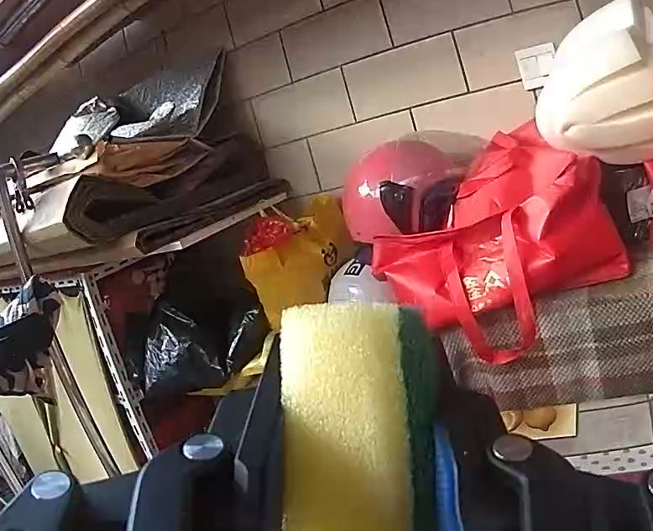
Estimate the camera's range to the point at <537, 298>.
76.4cm
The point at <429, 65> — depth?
103.5cm
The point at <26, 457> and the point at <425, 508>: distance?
219.0cm
